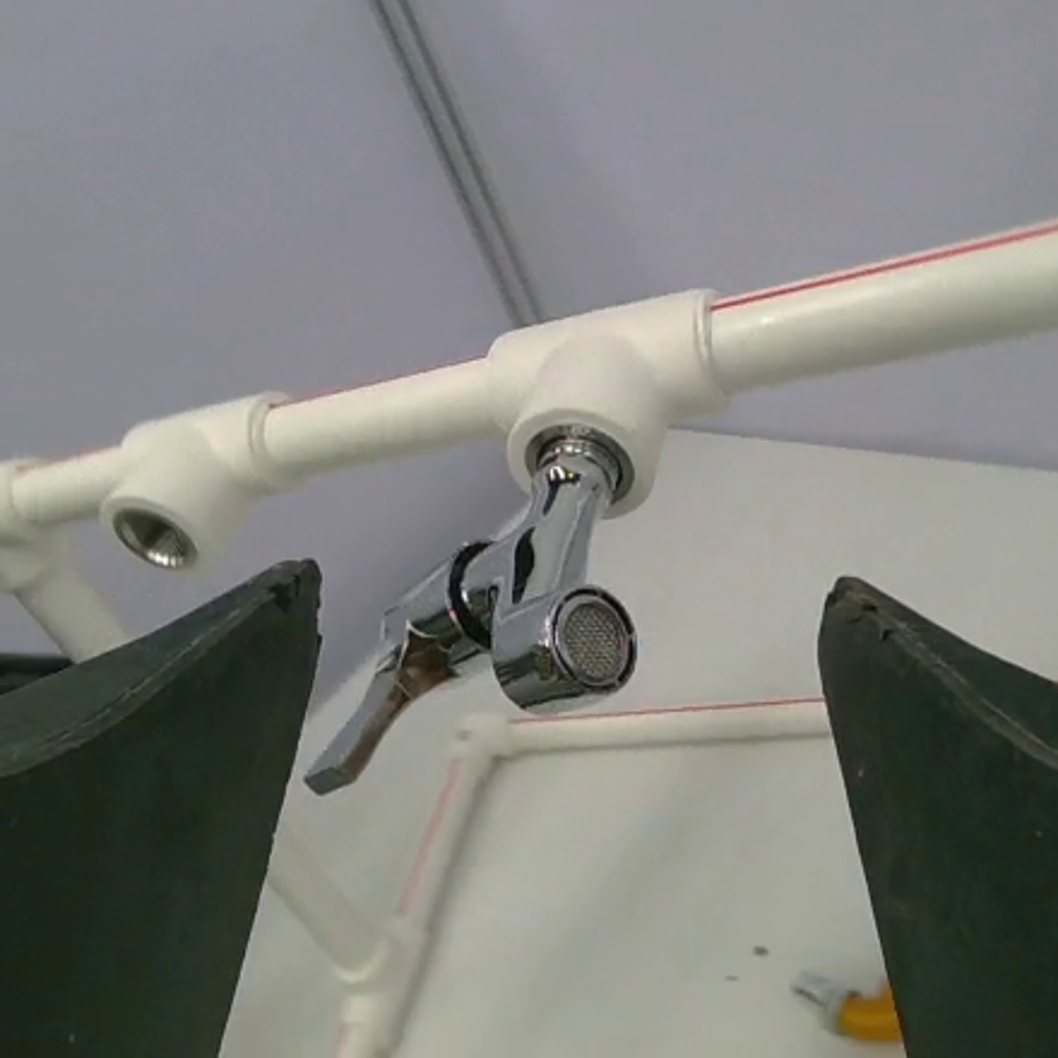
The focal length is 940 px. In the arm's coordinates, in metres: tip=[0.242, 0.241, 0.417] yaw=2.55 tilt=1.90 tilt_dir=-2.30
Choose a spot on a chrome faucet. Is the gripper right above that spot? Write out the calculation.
Chrome faucet: at (510, 599)
Going straight down, the gripper lands: below the picture
Offset right in the picture ≈ -0.023 m
Offset up in the picture ≈ 0.040 m
Picture right, in the arm's axes = (cos(yaw), sin(yaw)) = (cos(2.55), sin(2.55)) = (-0.830, 0.558)
Picture up, in the arm's axes = (-sin(yaw), cos(yaw)) = (-0.558, -0.830)
Move = offset right × picture right + offset up × picture up = -0.023 × (-0.830, 0.558) + 0.040 × (-0.558, -0.830) = (-0.003, -0.046) m
Target = tip + move = (0.242, 0.241) + (-0.003, -0.046) = (0.239, 0.195) m
Length of the move = √((-0.003)² + (-0.046)²) = 0.046 m
Lined up (within 0.02 m)? 0.046 ≥ 0.02, so no
